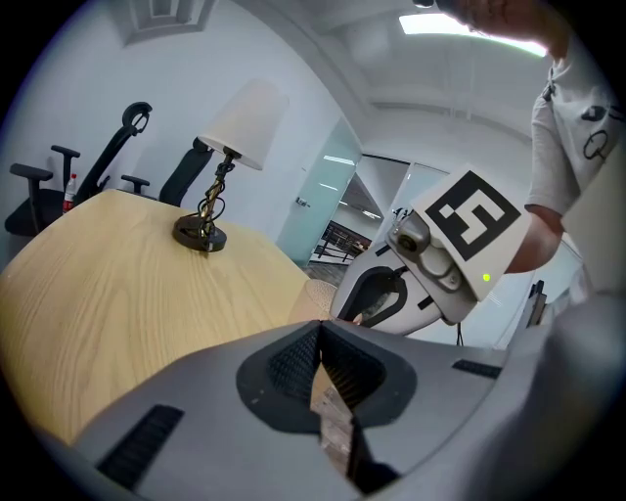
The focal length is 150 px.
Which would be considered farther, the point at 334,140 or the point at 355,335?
the point at 334,140

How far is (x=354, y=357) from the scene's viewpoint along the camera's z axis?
68mm

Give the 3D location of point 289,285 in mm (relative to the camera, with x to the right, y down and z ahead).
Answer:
(-65, 83, 344)

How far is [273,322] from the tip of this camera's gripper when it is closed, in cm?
13.6

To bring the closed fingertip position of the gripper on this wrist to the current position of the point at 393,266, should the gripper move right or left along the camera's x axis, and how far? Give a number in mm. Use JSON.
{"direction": "right", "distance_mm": 65}

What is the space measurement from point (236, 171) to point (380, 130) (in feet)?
8.348

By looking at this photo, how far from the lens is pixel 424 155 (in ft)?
5.609

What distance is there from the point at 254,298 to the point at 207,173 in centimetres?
141.3

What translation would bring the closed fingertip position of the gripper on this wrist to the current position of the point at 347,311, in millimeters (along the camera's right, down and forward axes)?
(23, 8, 31)

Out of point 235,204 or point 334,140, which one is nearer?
point 235,204

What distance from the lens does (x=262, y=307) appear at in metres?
0.228

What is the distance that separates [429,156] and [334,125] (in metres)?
1.482

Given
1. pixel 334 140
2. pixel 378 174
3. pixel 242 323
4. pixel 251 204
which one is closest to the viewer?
pixel 242 323

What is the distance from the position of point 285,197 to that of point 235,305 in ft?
5.810

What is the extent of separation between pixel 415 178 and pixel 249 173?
217.3 centimetres

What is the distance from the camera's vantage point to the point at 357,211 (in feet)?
12.680

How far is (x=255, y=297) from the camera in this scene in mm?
240

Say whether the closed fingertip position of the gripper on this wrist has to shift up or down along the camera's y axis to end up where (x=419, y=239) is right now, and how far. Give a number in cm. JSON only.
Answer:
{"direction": "up", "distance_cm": 6.2}

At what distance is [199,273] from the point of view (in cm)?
21.0

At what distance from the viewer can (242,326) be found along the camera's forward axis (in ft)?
0.566

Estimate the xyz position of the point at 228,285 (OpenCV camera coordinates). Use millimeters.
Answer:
(-151, 60, 229)

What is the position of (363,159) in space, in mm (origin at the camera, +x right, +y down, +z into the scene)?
(903, -1752, 2524)

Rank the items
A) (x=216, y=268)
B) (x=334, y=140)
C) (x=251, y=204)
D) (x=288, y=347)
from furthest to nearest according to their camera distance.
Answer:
(x=334, y=140)
(x=251, y=204)
(x=216, y=268)
(x=288, y=347)

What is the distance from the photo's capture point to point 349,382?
0.227 ft

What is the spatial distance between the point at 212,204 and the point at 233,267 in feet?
0.494

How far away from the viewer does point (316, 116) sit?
1.461 metres

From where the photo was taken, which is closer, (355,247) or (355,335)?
(355,335)
